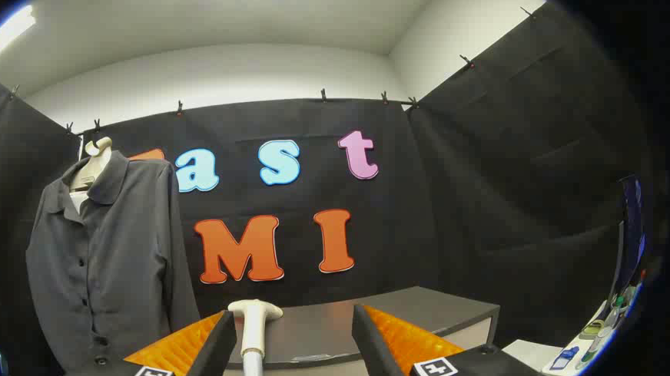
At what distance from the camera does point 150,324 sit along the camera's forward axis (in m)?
0.27

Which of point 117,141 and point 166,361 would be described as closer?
point 166,361

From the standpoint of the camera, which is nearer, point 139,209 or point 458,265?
point 139,209

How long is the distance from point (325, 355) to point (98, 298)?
0.43m

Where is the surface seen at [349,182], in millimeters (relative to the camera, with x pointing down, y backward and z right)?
(-33, -1235, 71)

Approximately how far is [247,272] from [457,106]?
4.498ft

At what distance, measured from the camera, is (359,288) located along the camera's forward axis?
3.552ft

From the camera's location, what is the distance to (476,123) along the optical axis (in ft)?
3.36

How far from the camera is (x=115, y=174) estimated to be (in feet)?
1.22

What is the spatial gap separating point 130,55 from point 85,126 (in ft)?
3.35

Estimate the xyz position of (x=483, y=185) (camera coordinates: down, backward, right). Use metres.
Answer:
(-0.032, -1.008, 0.684)

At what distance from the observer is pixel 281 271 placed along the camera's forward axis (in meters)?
1.03

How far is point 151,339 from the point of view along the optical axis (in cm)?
25.6

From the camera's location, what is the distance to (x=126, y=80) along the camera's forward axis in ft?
4.65

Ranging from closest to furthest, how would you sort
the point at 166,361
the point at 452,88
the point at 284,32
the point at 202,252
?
the point at 166,361 < the point at 202,252 < the point at 452,88 < the point at 284,32

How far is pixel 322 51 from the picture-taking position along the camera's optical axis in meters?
2.01

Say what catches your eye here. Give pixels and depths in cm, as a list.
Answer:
- gray shirt (107,262): 30.0 cm

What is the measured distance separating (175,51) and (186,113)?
47.80 inches
